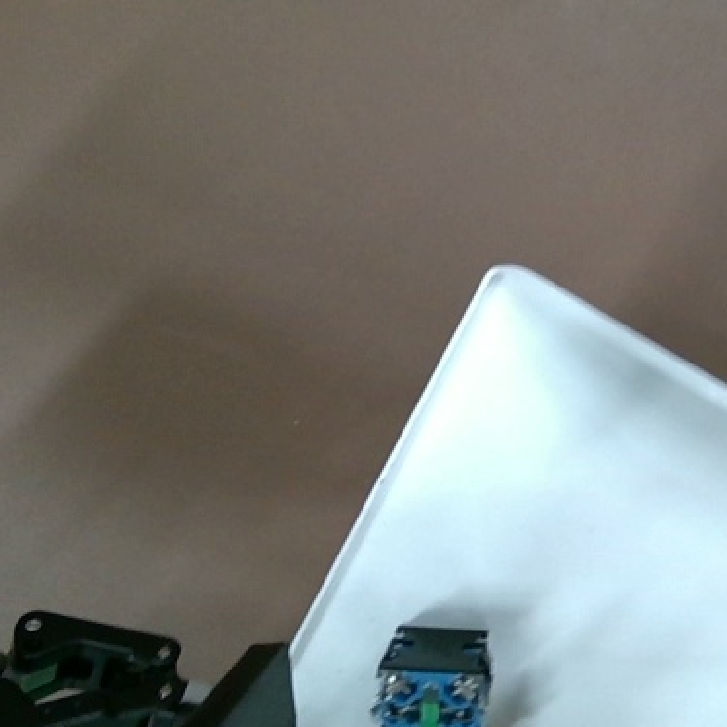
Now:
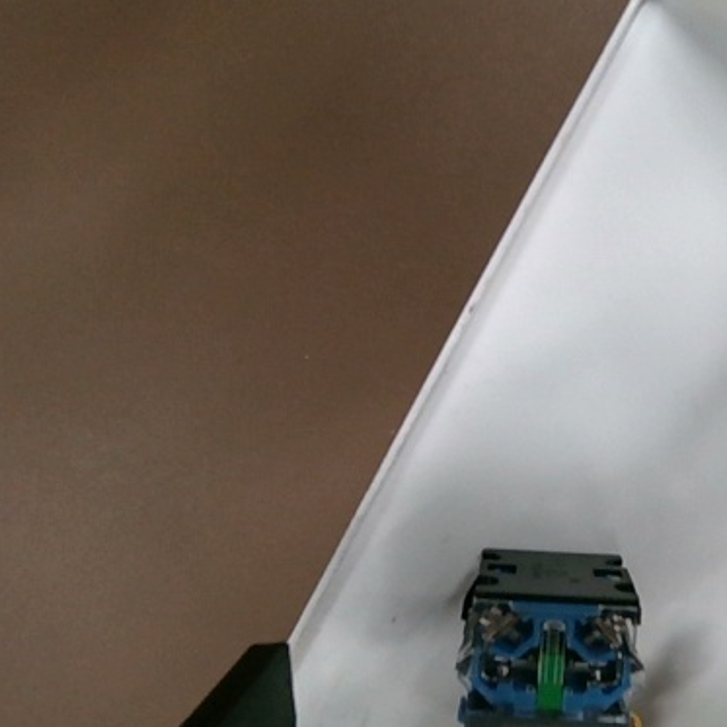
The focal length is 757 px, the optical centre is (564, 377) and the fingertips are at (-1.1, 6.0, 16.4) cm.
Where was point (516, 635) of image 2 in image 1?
[408, 691]
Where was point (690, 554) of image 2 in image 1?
[535, 628]
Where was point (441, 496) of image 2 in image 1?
[369, 592]
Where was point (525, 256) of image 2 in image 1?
[416, 446]
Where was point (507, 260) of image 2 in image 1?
[404, 450]
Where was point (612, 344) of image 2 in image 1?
[479, 497]
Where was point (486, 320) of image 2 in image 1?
[392, 486]
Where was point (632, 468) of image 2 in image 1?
[494, 573]
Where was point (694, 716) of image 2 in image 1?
out of view
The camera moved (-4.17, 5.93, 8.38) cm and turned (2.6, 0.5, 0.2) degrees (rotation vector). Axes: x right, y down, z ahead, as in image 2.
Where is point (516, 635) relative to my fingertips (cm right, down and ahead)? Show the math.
In image 1: (408, 691)
Lens distortion: small
Corrected for the turn = (408, 691) rotated by (-2.6, -0.5, -0.2) degrees = (399, 733)
Shift in x = 399 - 516 = -117 px
Pixels from centre = 399 - 564 = -165 px
Depth = (focal length × move right - pixels from centre × move ahead) / shift = (757 × (-4.17) - (-165) × 8.38) / (-117) = (-3156.69 - (-1382.7)) / (-117) = -1773.99 / (-117) = 15.2 cm
Right of the camera = (x - centre x) × depth / focal length = (516 - 564) × 15.2 / 757 = -1.0 cm
Down from the camera = (y - centre y) × depth / focal length = (635 - 377) × 15.2 / 757 = 5.2 cm
Offset = (right, down, depth) - fingertips = (-1.0, 5.2, 15.2) - (-1.1, 6.0, 16.4) = (0.1, -0.8, -1.2) cm
Would the fingertips close on that exact spot? yes
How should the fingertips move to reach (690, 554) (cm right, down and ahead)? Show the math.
In image 1: (535, 628)
Lens distortion: small
Corrected for the turn = (535, 628) rotated by (-2.6, -0.5, -0.2) degrees = (529, 667)
Shift in x = 529 - 690 = -161 px
Pixels from centre = 529 - 564 = -35 px
Depth = (focal length × move right - pixels from centre × move ahead) / shift = (757 × (-4.17) - (-35) × 8.38) / (-161) = (-3156.69 - (-293.3)) / (-161) = -2863.39 / (-161) = 17.8 cm
Right of the camera = (x - centre x) × depth / focal length = (690 - 564) × 17.8 / 757 = 3.0 cm
Down from the camera = (y - centre y) × depth / focal length = (554 - 377) × 17.8 / 757 = 4.2 cm
Offset = (right, down, depth) - fingertips = (3.0, 4.2, 17.8) - (-1.1, 6.0, 16.4) = (4.1, -1.8, 1.4) cm
Would the fingertips close on that exact spot? no
